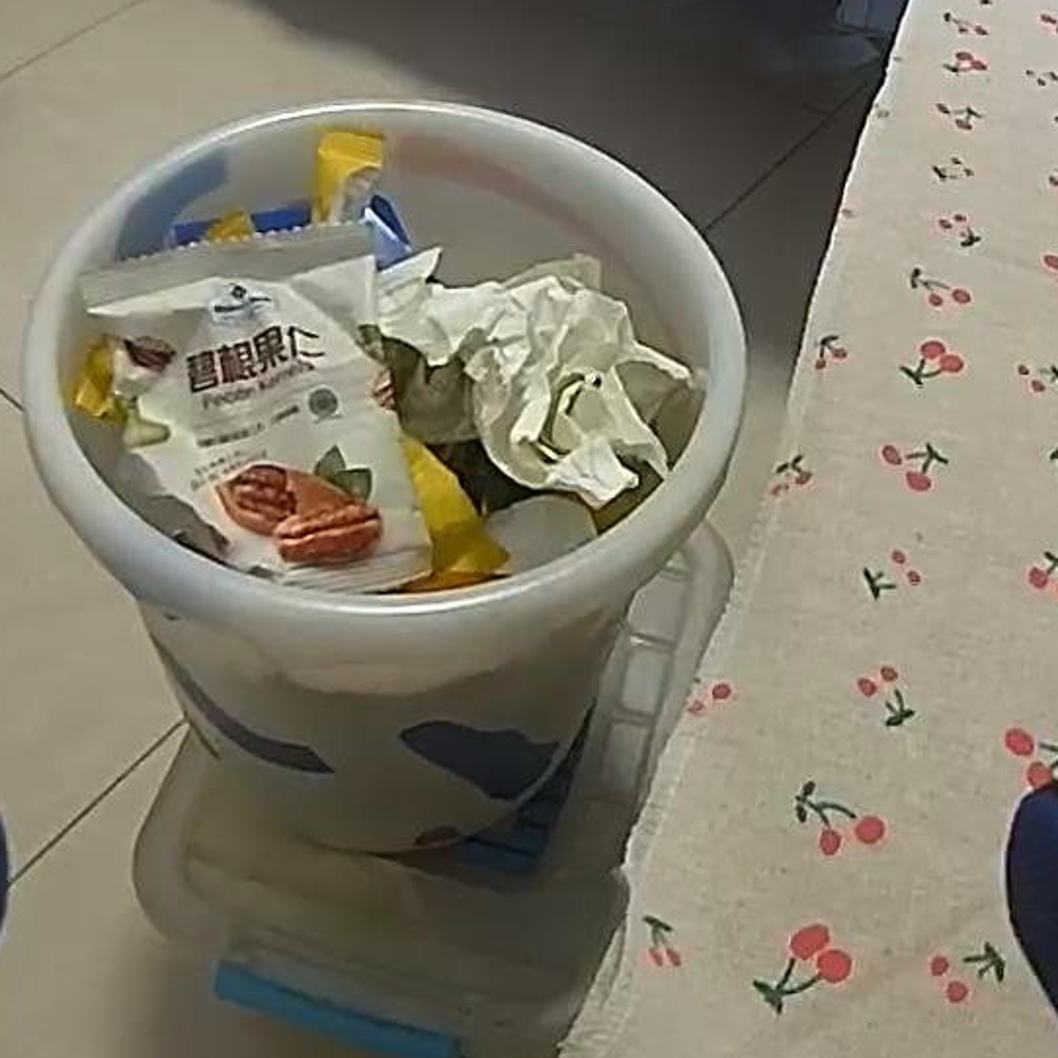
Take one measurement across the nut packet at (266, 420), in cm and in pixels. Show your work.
Actual size ≈ 7.0 cm
Edges: (123, 449), (391, 396)
Apparent size = √((391 - 123)² + (449 - 396)²) = 273 px
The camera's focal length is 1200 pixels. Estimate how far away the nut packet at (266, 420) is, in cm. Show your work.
Depth = focal length × actual size / apparent size = 1200 × 7.0 / 273 = 30.8 cm
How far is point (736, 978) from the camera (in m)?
0.191
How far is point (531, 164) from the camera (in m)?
0.359
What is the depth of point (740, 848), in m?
0.208
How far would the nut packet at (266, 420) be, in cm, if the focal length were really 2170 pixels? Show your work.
Depth = focal length × actual size / apparent size = 2170 × 7.0 / 273 = 55.6 cm
